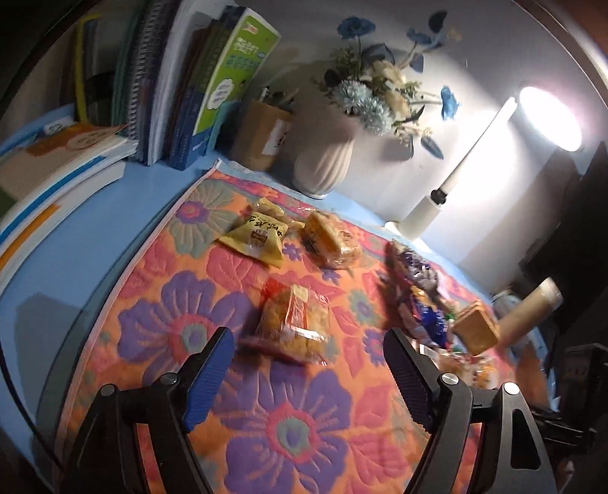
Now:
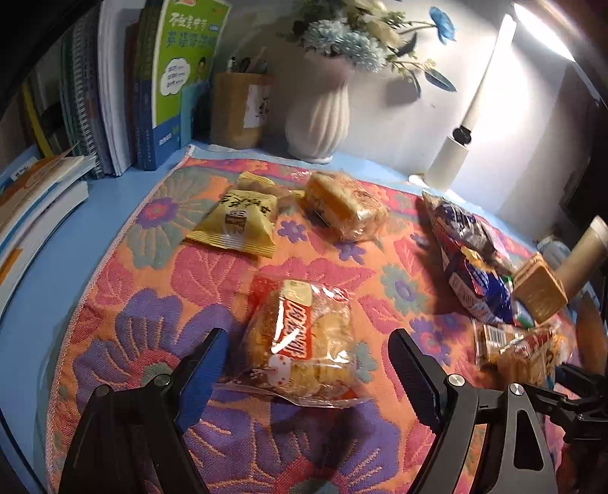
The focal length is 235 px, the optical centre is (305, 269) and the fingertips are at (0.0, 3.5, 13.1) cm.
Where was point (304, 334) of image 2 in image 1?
[302, 317]
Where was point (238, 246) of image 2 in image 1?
[257, 255]
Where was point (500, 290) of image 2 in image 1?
[436, 321]
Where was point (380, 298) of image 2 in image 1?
[346, 310]
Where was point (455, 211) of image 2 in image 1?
[414, 259]
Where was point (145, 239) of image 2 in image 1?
[184, 232]
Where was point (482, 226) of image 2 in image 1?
[435, 273]
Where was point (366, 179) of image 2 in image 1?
[351, 220]
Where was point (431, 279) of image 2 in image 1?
[385, 305]
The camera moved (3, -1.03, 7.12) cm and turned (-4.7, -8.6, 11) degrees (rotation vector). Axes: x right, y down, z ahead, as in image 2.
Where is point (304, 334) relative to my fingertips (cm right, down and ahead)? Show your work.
Match in image 1: (302, 317)
Lens distortion: small
With the camera's turn undone = (302, 317) rotated by (4.7, 8.6, -11) degrees = (344, 294)
Disparity in x = 344 - 304 = 40 px
Pixels from centre = 344 - 305 = 39 px
Depth = (focal length * move right - pixels from centre * move ahead) / disparity = (235 * 3 - 39 * 7.12) / 40 = (705 - 277.68) / 40 = 427.32 / 40 = 10.7 cm
Right of the camera = (x - centre x) * depth / focal length = (304 - 305) * 10.7 / 235 = 0.0 cm
Down from the camera = (y - centre y) * depth / focal length = (334 - 269) * 10.7 / 235 = 3.0 cm
Offset = (right, down, depth) - fingertips = (0.0, 3.0, 10.7) - (0.0, 3.5, 13.1) = (0.0, -0.5, -2.4) cm
Between the fingers? maybe
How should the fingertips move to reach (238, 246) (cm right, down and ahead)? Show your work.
Match in image 1: (257, 255)
Lens distortion: small
With the camera's turn undone = (257, 255) rotated by (4.7, 8.6, -11) degrees = (289, 242)
Disparity in x = 289 - 238 = 51 px
Pixels from centre = 289 - 305 = -16 px
Depth = (focal length * move right - pixels from centre * move ahead) / disparity = (235 * 3 - (-16) * 7.12) / 51 = (705 - (-113.92)) / 51 = 818.92 / 51 = 16.1 cm
Right of the camera = (x - centre x) * depth / focal length = (238 - 305) * 16.1 / 235 = -4.6 cm
Down from the camera = (y - centre y) * depth / focal length = (246 - 269) * 16.1 / 235 = -1.6 cm
Offset = (right, down, depth) - fingertips = (-4.6, -1.6, 16.1) - (0.0, 3.5, 13.1) = (-4.6, -5.1, 3.0) cm
Between the fingers? no
